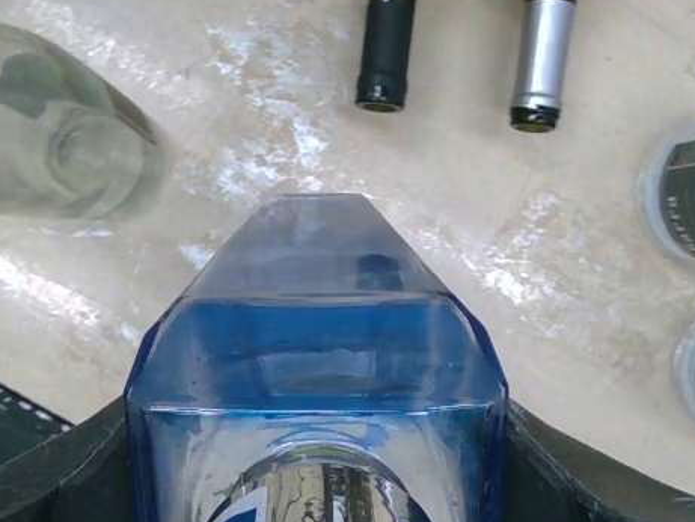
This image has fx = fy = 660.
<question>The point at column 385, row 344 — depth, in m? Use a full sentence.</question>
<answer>The point at column 385, row 344 sits 0.116 meters from the camera.</answer>
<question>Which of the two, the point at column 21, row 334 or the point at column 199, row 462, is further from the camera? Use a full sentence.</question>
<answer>Of the point at column 21, row 334 and the point at column 199, row 462, the one sitting further away is the point at column 21, row 334.</answer>
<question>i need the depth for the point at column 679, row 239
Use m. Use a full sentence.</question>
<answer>The point at column 679, row 239 appears at a camera distance of 0.408 meters.</answer>
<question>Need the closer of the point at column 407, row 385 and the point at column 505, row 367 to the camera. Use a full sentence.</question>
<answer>From the camera's viewpoint, the closer of the point at column 407, row 385 and the point at column 505, row 367 is the point at column 407, row 385.</answer>
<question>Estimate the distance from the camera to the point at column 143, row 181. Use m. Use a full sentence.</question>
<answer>From where the picture was taken, the point at column 143, row 181 is about 0.423 meters away.</answer>
